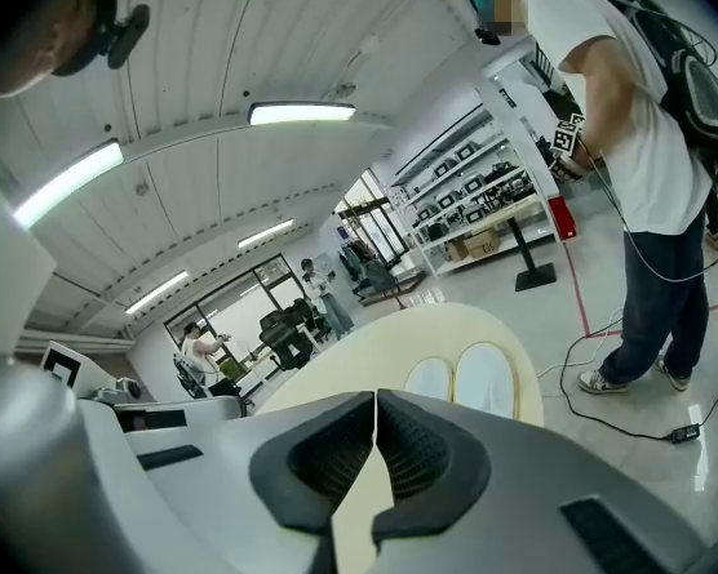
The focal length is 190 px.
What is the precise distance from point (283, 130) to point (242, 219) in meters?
1.75

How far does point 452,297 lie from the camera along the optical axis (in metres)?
2.41

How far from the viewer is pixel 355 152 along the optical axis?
3491 millimetres

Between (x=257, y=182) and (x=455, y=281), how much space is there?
340.0 centimetres

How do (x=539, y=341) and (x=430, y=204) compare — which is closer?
(x=539, y=341)

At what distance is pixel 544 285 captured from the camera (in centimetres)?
135.9

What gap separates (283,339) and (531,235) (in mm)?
3639

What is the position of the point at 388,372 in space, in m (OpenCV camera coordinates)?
(0.076, 0.229, 0.493)

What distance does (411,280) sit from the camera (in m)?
4.05

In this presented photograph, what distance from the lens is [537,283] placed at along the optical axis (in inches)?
55.56

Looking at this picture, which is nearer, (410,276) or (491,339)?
(491,339)

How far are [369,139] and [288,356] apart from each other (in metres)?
4.01

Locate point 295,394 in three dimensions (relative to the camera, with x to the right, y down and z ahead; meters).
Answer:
(-0.269, 0.438, 0.729)

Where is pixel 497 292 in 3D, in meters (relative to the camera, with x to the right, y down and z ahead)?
(1.491, 0.048, 1.809)

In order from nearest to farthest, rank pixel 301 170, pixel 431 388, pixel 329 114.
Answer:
pixel 431 388 → pixel 329 114 → pixel 301 170

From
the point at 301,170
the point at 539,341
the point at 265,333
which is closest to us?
the point at 539,341

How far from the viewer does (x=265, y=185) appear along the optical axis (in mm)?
2830

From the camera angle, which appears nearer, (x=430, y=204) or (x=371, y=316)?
(x=430, y=204)

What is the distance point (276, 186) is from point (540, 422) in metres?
3.86

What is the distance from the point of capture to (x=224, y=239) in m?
3.39

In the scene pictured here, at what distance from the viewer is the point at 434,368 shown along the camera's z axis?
0.36m

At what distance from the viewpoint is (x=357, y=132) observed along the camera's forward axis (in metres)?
2.83

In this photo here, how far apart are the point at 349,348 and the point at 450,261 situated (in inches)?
119.11
